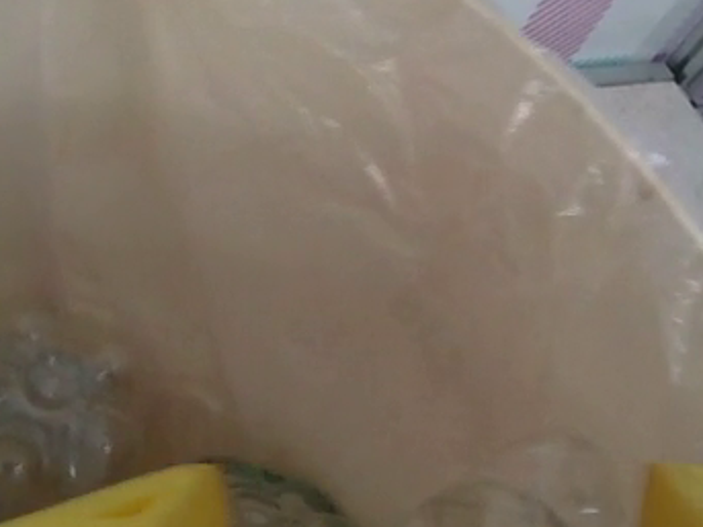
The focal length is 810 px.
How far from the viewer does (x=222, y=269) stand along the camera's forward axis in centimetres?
20.2

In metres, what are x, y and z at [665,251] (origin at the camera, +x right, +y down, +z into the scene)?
(0.052, -0.002, 0.128)

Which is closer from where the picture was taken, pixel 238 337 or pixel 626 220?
pixel 626 220

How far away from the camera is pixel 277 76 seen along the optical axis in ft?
0.526

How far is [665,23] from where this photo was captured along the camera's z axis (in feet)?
2.332

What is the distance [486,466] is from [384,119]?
7.7 cm

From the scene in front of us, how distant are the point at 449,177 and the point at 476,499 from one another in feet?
0.237

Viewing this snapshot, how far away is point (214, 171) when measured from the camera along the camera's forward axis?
18.2cm

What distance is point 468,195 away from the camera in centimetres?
15.1

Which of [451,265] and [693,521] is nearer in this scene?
[693,521]

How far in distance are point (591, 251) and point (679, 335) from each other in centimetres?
2.1

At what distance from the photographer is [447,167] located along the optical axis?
0.498 feet

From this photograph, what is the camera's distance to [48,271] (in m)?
0.223

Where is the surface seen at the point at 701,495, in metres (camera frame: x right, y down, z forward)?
(0.035, 0.023, 0.079)

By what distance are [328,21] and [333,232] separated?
0.047 m

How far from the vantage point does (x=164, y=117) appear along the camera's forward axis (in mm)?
177

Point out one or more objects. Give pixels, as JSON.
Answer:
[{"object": "clear bottle", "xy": [13, 417]}]
